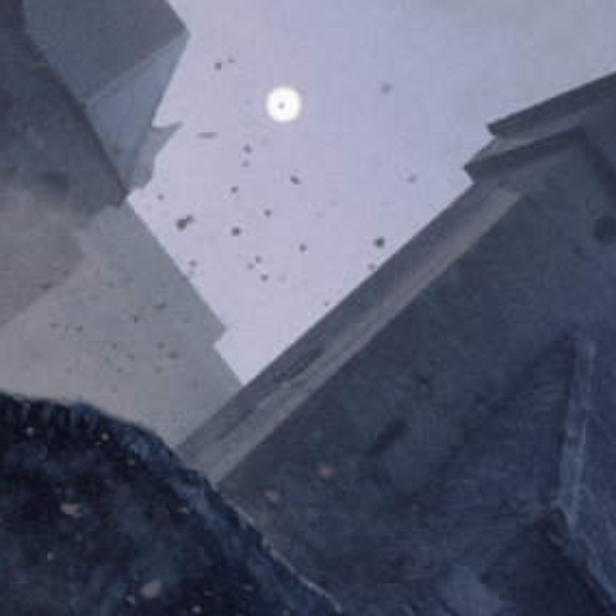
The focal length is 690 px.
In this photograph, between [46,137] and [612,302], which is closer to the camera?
[612,302]

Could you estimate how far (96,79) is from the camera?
16.4 m

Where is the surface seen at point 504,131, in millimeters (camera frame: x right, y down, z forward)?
(4831, -4489, 17360)

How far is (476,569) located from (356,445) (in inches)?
103

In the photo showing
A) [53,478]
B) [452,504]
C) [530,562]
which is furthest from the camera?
[452,504]

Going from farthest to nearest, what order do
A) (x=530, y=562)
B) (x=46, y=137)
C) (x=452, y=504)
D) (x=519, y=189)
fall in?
(x=46, y=137), (x=519, y=189), (x=452, y=504), (x=530, y=562)

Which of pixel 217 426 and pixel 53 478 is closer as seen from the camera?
pixel 53 478

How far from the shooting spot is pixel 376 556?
1155 centimetres

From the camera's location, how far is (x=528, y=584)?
9.97m

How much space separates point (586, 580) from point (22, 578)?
736cm

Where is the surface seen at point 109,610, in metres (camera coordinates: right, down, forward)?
(-1.23, 1.81, 4.47)

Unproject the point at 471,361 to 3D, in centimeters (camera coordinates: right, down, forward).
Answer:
(277, 81, 1266)

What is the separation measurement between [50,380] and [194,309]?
2112cm

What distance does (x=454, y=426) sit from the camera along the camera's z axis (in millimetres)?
12477

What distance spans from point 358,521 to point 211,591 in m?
7.37

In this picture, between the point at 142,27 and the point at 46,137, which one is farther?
the point at 142,27

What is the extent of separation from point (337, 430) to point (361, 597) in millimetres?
2336

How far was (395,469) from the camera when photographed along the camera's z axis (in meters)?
12.0

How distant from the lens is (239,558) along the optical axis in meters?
4.80

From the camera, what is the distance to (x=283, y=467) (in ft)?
37.1

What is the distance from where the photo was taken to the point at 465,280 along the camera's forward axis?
499 inches

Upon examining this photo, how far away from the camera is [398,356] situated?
39.8 feet

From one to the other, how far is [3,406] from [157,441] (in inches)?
41.7
